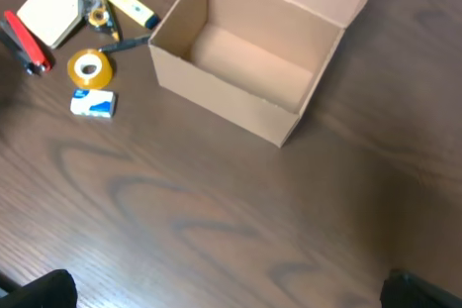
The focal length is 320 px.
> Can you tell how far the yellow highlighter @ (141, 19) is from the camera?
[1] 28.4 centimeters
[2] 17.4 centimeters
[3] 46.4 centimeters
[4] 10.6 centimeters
[3]
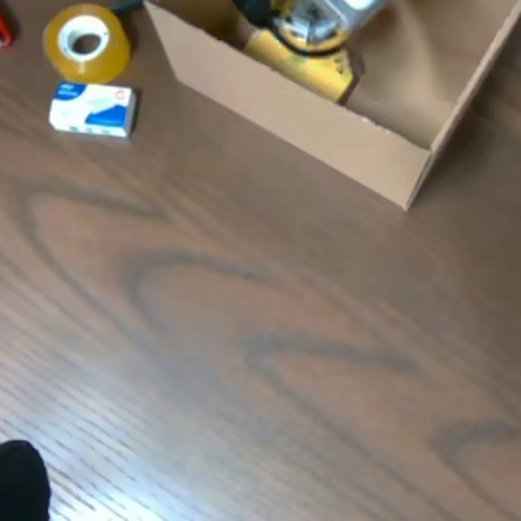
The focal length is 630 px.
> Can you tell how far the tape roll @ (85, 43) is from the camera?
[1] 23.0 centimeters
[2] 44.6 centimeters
[2]
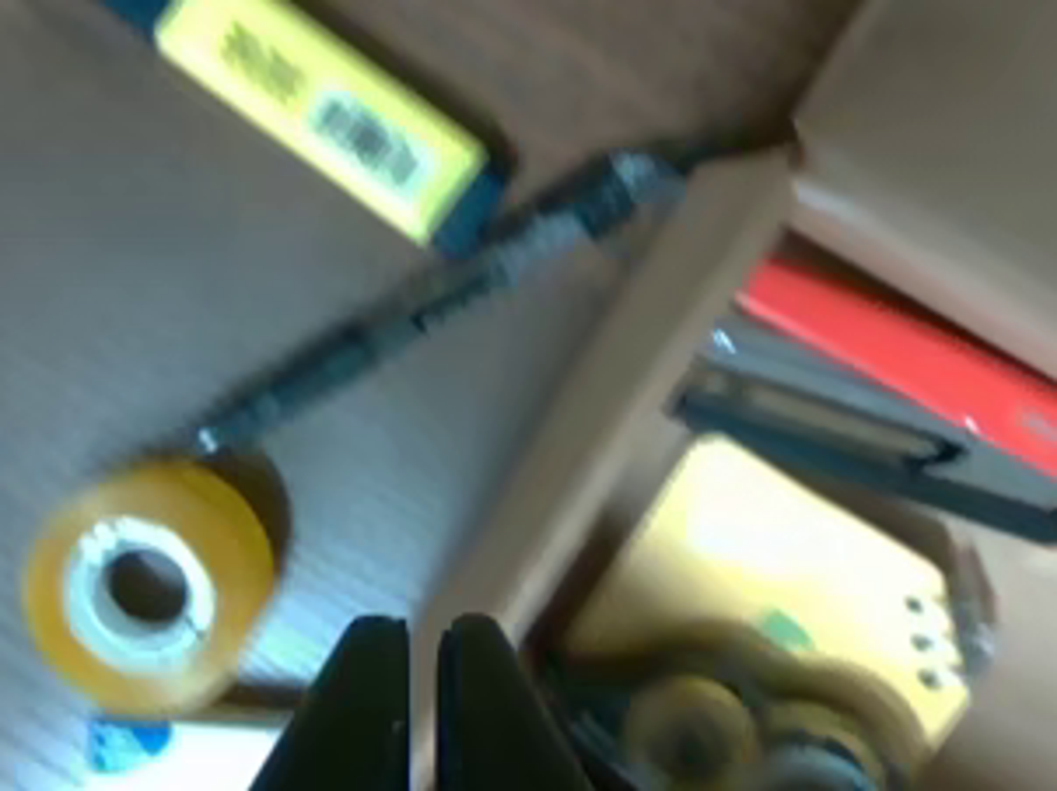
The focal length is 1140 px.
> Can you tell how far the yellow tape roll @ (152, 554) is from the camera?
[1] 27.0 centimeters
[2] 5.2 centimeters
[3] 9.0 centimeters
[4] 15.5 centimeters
[1]
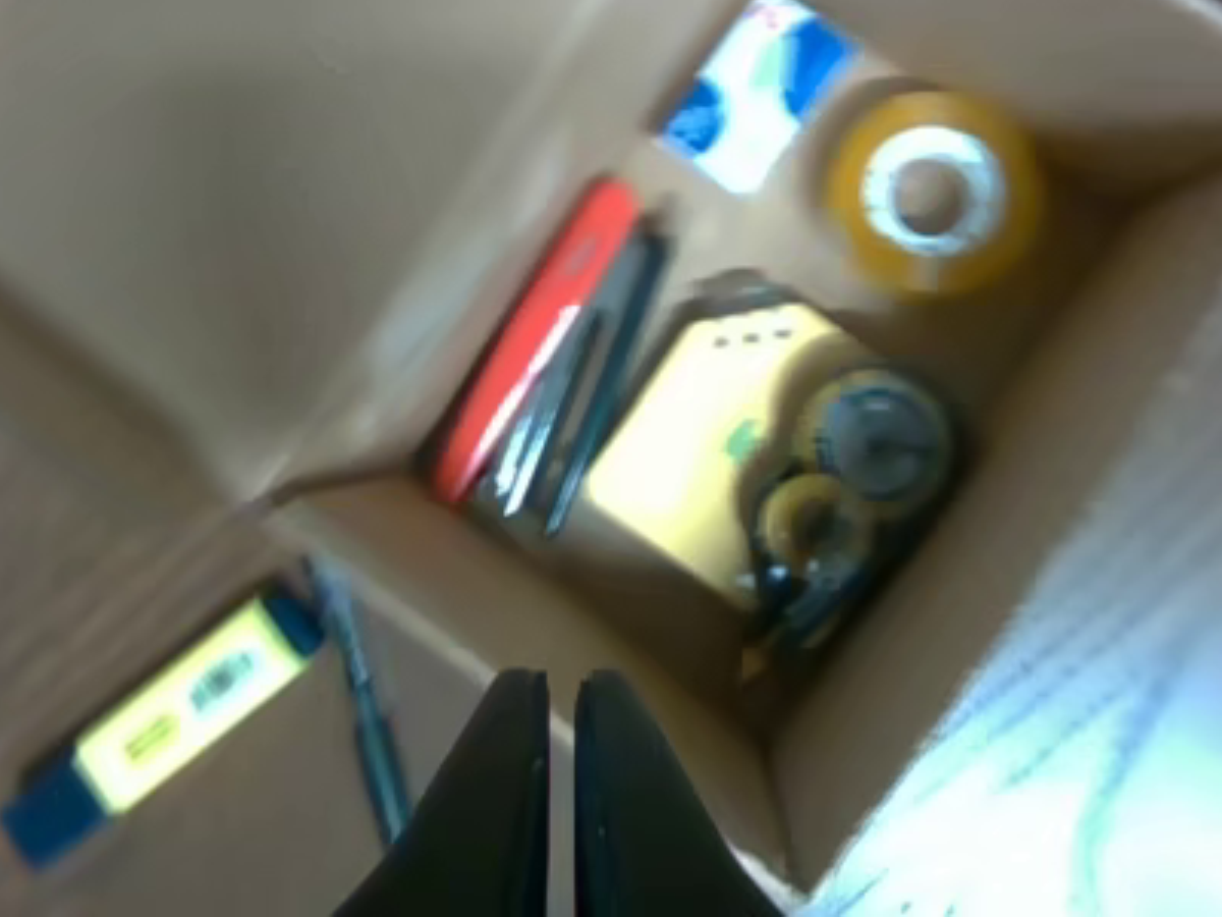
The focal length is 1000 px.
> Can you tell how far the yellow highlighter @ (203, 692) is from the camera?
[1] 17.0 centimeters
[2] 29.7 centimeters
[2]
